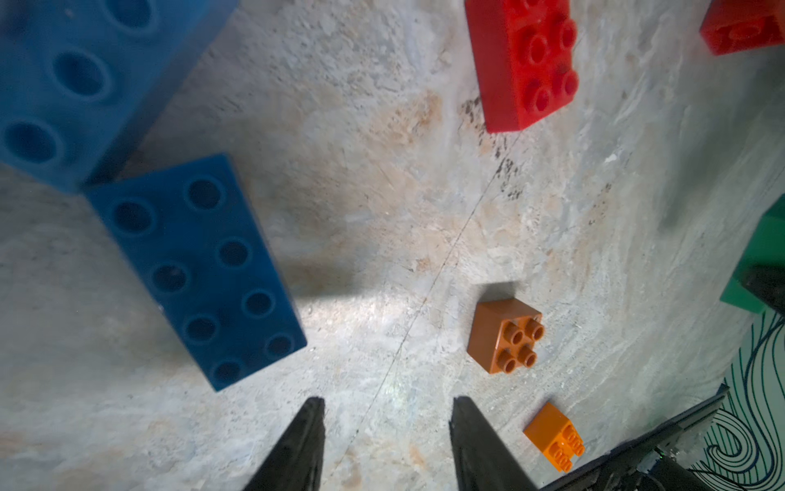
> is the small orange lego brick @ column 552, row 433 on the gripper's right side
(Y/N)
Y
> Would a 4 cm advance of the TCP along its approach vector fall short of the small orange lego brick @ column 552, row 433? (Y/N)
Y
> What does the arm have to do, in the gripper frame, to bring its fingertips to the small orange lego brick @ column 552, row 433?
12.6 cm to the right / 12.4 cm down / 6.6 cm forward
